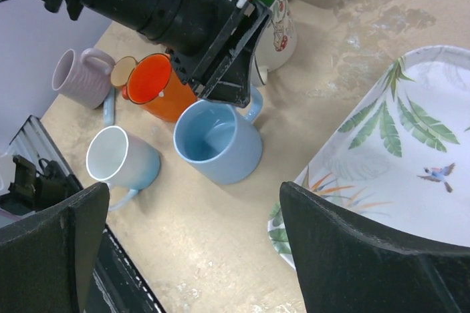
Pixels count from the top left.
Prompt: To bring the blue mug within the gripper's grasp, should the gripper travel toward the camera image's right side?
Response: Yes

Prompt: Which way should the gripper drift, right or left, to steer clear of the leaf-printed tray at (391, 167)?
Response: Left

